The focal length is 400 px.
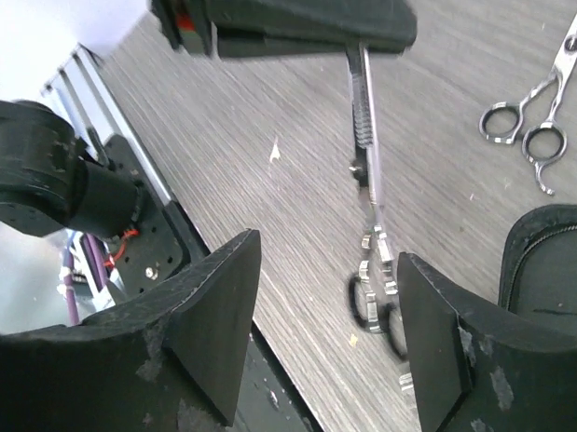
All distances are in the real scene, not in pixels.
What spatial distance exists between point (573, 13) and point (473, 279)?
0.187 m

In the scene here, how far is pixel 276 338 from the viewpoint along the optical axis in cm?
29.6

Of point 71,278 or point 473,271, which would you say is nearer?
point 473,271

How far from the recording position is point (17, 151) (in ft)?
0.987

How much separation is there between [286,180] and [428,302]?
24.1cm

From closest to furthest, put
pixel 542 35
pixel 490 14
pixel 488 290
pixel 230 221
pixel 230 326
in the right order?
pixel 230 326, pixel 488 290, pixel 542 35, pixel 490 14, pixel 230 221

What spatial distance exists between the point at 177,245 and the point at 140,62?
0.261 meters

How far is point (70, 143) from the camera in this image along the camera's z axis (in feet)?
1.107

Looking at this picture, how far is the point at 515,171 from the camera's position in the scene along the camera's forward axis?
237mm

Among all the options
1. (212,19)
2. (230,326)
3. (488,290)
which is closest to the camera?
(230,326)

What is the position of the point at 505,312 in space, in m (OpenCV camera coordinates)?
(0.048, 0.022, 0.085)

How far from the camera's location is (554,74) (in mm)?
238

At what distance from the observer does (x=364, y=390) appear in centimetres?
25.2

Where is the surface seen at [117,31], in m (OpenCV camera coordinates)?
(-0.239, -0.262, 0.594)

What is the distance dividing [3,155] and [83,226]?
9.0cm

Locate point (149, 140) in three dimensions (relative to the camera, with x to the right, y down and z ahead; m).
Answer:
(-0.146, -0.081, 0.446)

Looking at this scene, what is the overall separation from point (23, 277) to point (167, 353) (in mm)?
503

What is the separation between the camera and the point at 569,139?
226 mm

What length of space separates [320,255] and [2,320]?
40.6 centimetres

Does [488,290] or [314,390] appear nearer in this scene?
[488,290]

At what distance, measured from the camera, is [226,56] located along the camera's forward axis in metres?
0.172

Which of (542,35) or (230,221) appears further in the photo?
(230,221)

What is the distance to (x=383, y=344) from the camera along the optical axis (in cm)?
25.3
